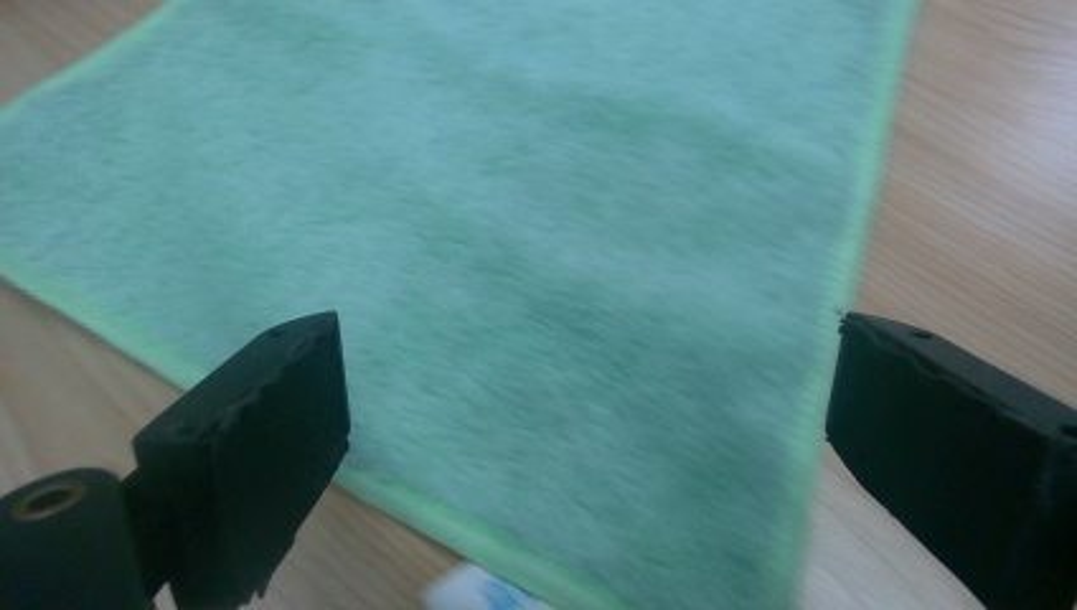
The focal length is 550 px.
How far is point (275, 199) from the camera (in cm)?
16.5
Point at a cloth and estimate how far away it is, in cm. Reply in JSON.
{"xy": [509, 230], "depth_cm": 15.5}
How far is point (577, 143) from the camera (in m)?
0.168
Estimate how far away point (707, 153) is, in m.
0.164
